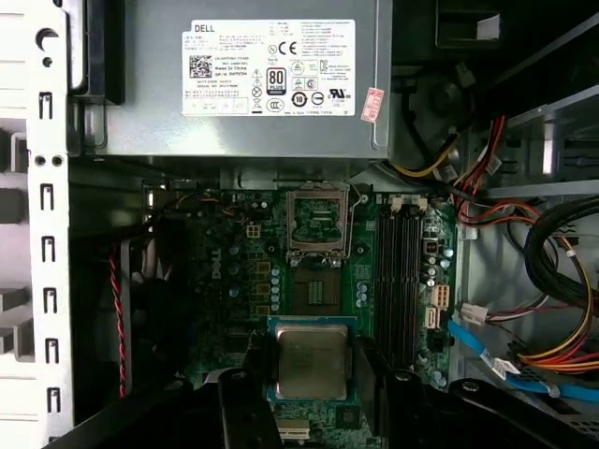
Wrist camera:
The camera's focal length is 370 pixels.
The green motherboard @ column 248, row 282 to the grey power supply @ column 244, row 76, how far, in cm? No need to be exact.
The estimated distance from the grey power supply @ column 244, row 76 to the green motherboard @ column 248, row 282 is 19 centimeters.
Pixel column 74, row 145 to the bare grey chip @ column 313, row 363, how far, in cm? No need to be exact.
The estimated distance from the bare grey chip @ column 313, row 363 to pixel column 74, row 145 is 14 centimeters.
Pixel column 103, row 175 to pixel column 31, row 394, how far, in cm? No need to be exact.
The estimated distance from pixel column 31, row 394 to pixel column 103, row 175 is 27 centimeters.
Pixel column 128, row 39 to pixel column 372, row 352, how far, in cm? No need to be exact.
The estimated distance from pixel column 372, row 352 to pixel column 128, row 39 is 17 centimeters.
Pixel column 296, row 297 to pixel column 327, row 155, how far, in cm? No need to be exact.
The estimated distance from pixel column 327, row 155 to pixel column 296, row 297 is 17 centimeters.
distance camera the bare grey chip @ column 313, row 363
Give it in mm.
Measured from the camera, the bare grey chip @ column 313, row 363 is 157 millimeters away.
